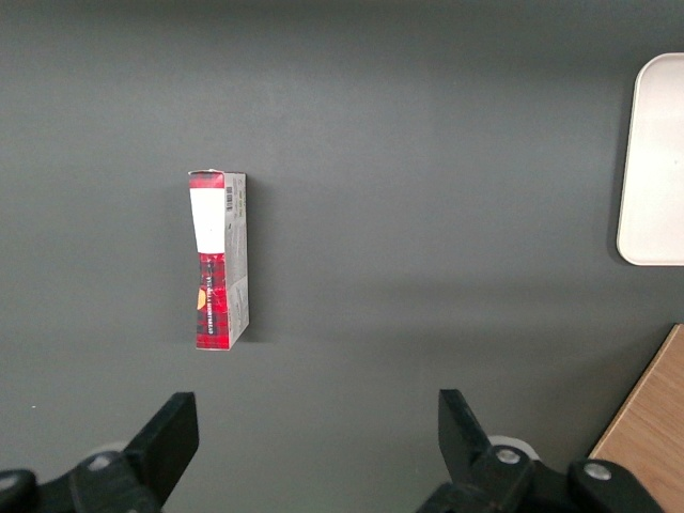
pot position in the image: pot not found
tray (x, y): (654, 160)
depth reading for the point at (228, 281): 0.466 m
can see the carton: YES
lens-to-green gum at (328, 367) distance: not found
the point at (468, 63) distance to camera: 0.501 m
